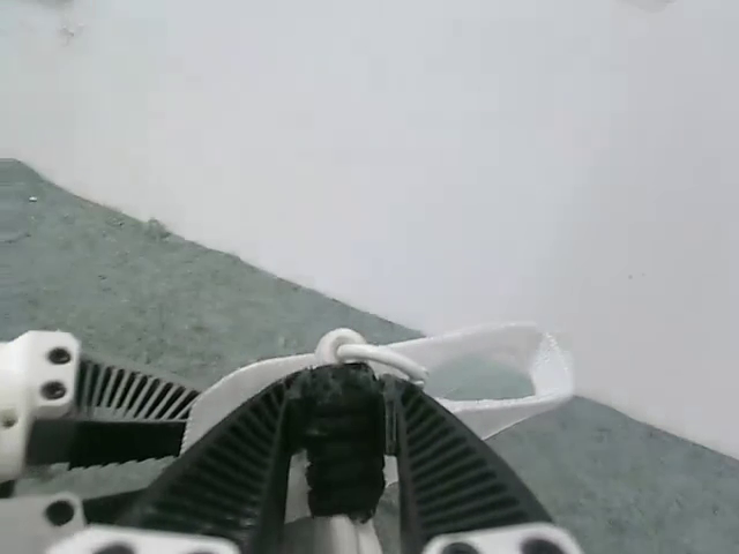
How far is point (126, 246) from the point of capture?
0.55 meters

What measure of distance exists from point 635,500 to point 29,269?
55.5 cm

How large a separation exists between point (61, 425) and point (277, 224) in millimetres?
455

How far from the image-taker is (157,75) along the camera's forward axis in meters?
0.56

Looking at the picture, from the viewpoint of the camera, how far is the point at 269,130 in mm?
536

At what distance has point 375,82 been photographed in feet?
1.59

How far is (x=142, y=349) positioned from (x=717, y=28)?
50.5 centimetres

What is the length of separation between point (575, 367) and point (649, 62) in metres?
0.28

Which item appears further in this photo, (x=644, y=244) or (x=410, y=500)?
(x=644, y=244)

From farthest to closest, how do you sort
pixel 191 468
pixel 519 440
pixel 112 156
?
1. pixel 112 156
2. pixel 519 440
3. pixel 191 468

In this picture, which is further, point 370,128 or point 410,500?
point 370,128

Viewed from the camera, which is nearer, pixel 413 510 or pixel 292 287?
pixel 413 510

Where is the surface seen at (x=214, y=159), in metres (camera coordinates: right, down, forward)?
(-0.181, -0.128, 0.567)

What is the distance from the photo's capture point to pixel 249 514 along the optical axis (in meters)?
0.08

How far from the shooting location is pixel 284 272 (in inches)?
23.15

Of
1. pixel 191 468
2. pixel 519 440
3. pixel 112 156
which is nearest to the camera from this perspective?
pixel 191 468

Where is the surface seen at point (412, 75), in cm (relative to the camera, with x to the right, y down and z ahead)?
(2.9, -18.3, 47.3)

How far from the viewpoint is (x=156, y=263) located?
537 mm

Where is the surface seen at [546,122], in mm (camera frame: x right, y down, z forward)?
(142, -133, 449)

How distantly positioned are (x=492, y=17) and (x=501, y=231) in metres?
0.18

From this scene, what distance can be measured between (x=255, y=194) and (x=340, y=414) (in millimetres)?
490

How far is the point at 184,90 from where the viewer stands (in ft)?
1.81

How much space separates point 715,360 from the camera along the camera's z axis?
467 mm
